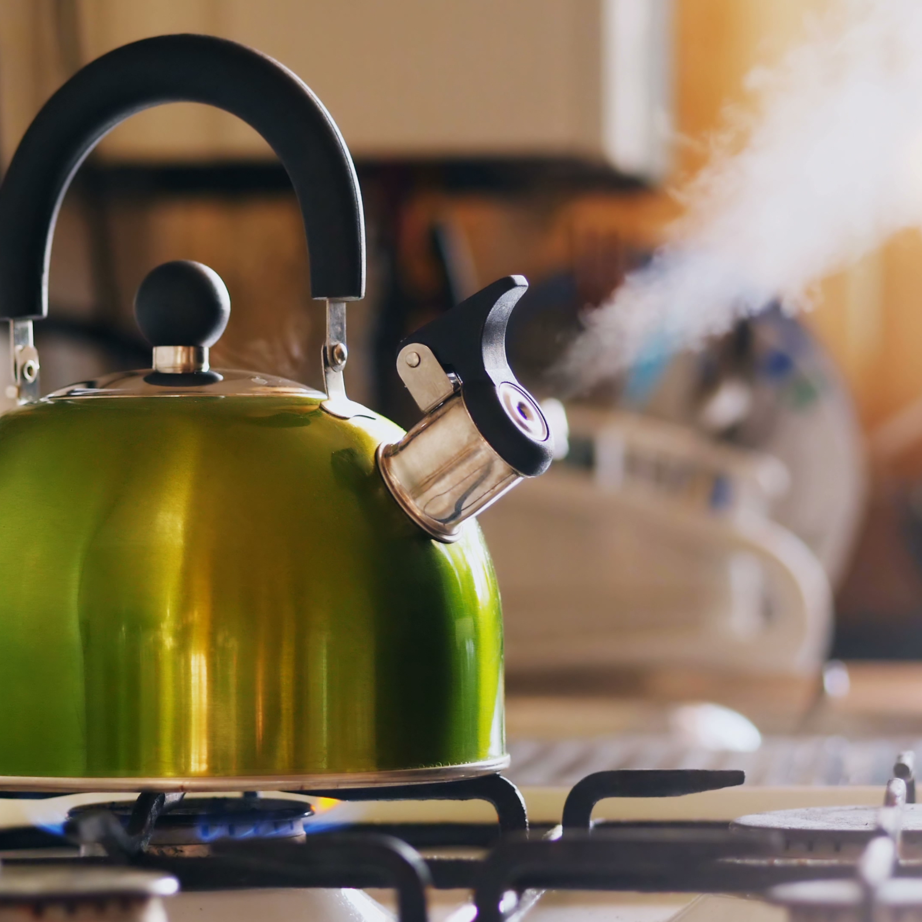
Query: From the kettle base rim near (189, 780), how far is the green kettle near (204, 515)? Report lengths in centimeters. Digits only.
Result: 7.7
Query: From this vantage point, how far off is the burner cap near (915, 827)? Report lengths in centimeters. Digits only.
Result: 68.5
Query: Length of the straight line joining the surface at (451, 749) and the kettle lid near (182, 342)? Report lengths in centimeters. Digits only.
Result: 16.1
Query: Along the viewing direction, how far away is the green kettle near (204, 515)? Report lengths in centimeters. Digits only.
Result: 68.0
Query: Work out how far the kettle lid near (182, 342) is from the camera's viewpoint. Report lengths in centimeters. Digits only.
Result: 75.1
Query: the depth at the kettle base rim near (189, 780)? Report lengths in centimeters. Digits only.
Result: 66.0
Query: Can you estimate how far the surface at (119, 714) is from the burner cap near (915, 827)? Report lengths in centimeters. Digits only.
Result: 23.5
